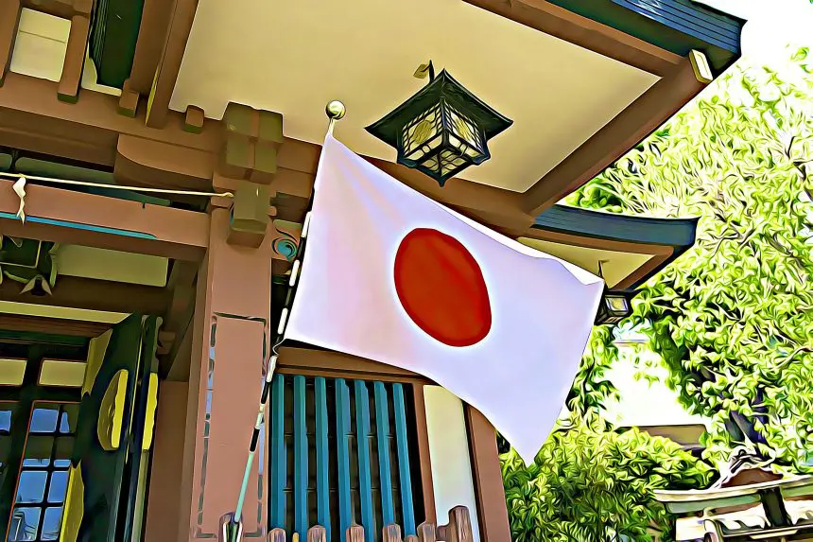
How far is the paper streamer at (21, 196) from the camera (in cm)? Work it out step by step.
Opposite edges: (22, 175), (21, 222)
True size ≈ 22.7 cm
Apparent size = √((22 − 21)² + (222 − 175)²) = 47 px
Focal length ≈ 610 px
Depth = focal length × true size / apparent size = 610 × 22.7 / 47 = 294.6 cm
